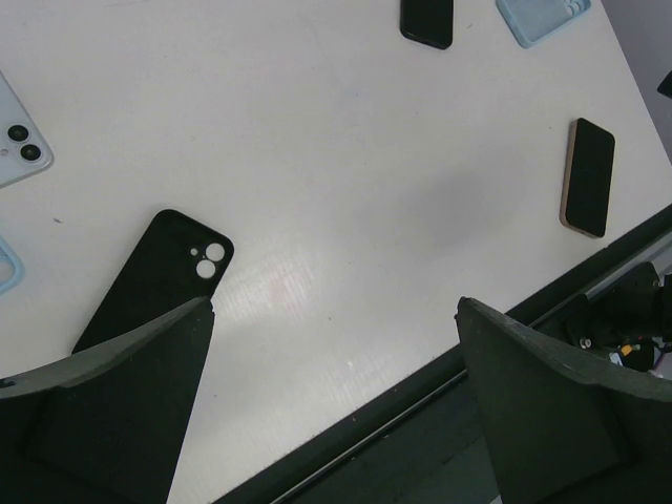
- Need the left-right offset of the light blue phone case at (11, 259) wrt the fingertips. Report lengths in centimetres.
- From here, 26 centimetres left.
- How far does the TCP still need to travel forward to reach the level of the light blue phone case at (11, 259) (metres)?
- 0.12 metres in the pointing direction.
